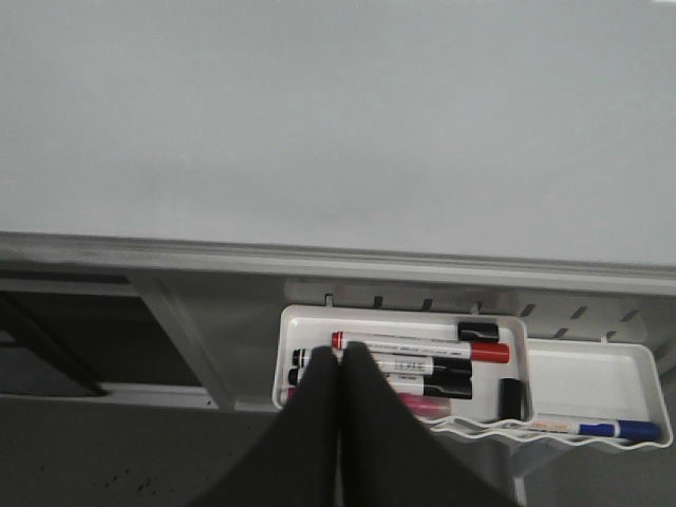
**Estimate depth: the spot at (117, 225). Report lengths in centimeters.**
The spot at (117, 225) sits about 29.7 cm away.

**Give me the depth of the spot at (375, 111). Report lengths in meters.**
I'd say 0.263 m.

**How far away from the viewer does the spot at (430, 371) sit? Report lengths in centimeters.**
I'd estimate 41.3 cm.

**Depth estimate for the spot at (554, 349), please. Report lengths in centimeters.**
It's about 46.9 cm away.

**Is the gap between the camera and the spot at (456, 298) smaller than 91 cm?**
yes

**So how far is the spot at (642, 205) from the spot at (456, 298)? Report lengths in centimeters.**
16.2 cm or so.

